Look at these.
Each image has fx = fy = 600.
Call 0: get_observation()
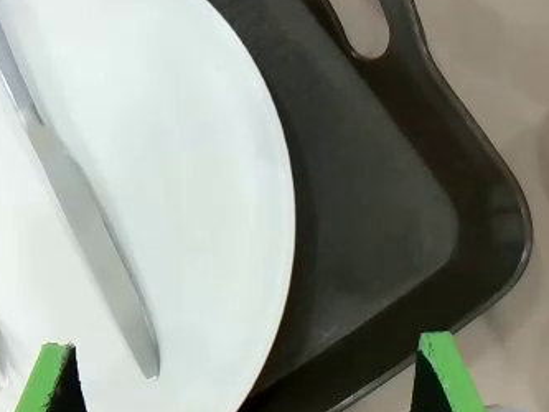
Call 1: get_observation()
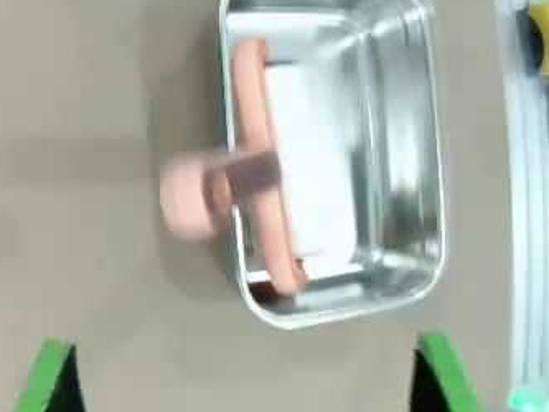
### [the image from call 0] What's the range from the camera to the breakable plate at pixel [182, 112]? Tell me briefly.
The depth is 23.1 cm.

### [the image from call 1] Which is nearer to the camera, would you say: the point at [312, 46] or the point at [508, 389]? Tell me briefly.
The point at [312, 46] is the nearer one.

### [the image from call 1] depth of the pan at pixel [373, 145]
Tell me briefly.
I'd say 37.8 cm.

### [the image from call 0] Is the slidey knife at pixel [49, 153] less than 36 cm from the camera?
Yes.

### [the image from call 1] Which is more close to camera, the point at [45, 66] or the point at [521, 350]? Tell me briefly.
The closer one is the point at [45, 66].

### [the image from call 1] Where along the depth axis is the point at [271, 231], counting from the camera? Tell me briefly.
About 29.6 cm.

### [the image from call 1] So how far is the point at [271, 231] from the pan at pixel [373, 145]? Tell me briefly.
It comes to 11.6 cm.

